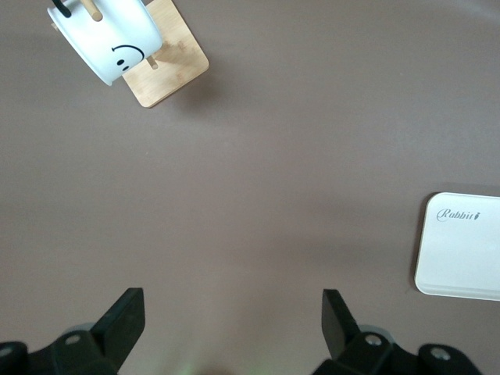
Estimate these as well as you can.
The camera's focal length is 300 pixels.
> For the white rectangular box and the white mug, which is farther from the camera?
The white rectangular box
